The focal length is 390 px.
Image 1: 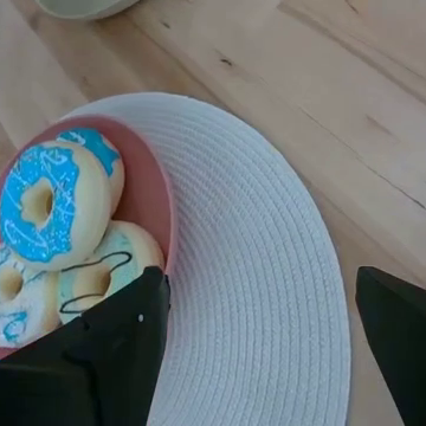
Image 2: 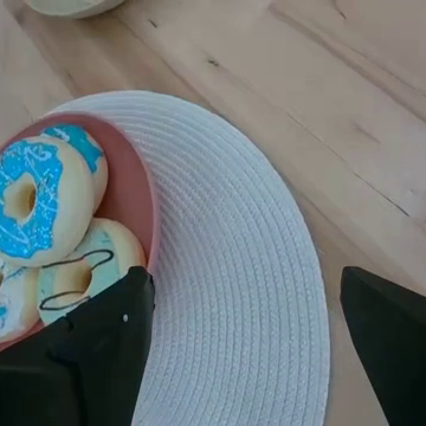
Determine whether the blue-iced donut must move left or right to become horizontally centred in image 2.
Right.
